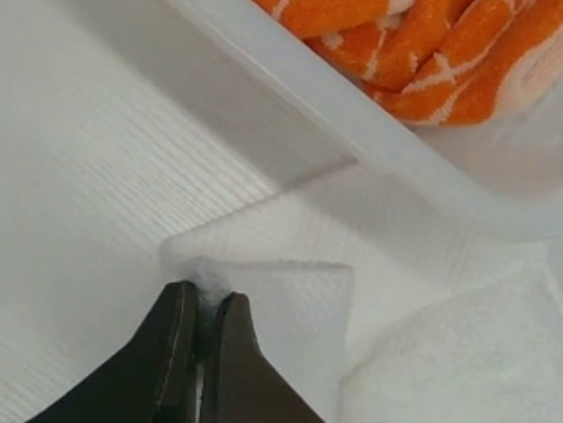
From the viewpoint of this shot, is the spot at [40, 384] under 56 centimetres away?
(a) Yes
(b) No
a
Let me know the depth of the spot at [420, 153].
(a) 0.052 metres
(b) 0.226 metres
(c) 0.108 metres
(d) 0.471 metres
b
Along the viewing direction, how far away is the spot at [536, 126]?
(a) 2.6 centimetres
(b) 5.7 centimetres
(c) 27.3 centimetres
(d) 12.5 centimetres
c
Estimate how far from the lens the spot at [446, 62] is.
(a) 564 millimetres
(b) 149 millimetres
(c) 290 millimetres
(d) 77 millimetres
c
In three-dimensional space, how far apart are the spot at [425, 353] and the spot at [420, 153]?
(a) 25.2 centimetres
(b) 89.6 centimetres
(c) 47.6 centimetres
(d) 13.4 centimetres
d
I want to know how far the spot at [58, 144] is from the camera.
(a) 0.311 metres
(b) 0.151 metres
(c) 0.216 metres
a
